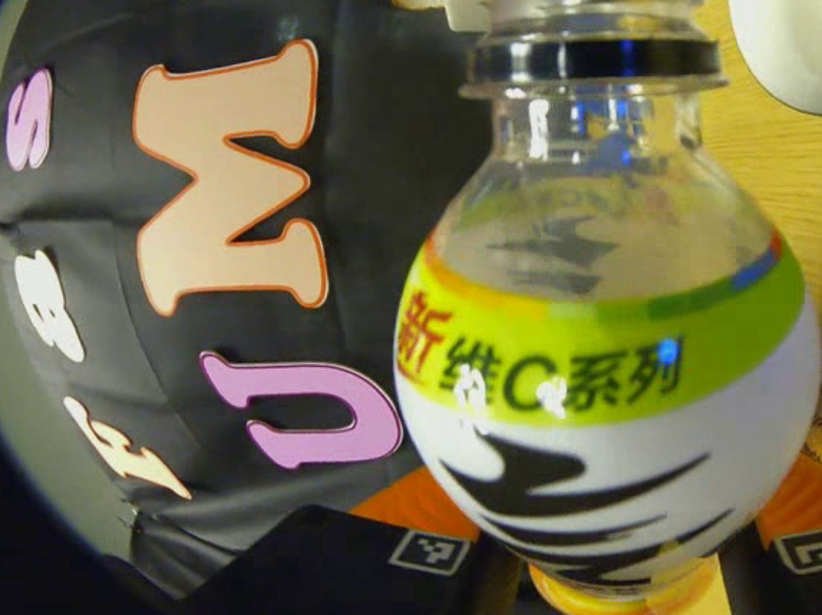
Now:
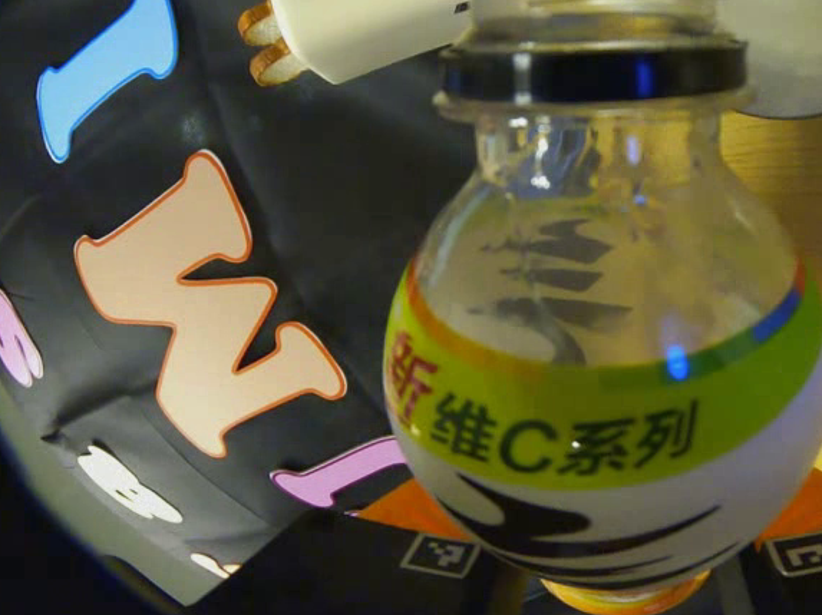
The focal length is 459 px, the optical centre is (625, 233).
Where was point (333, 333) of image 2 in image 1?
[337, 246]
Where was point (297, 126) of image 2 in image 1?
[397, 54]
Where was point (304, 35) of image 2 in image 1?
out of view
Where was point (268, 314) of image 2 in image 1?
[289, 204]
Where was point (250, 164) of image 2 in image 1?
[341, 70]
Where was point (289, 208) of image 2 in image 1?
[356, 120]
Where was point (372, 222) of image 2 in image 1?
[423, 165]
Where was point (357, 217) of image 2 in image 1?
[413, 154]
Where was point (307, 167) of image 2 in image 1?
[391, 92]
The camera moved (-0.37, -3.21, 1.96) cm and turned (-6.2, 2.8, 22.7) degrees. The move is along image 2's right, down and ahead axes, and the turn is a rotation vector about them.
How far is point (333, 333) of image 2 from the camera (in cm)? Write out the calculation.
Same point in image 1: (337, 246)
Lens distortion: too large to triangulate
Depth by eye ≈ 56.2 cm
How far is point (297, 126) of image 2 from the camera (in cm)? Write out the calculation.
Same point in image 1: (397, 54)
Lens distortion: too large to triangulate
Depth by eye ≈ 48.5 cm
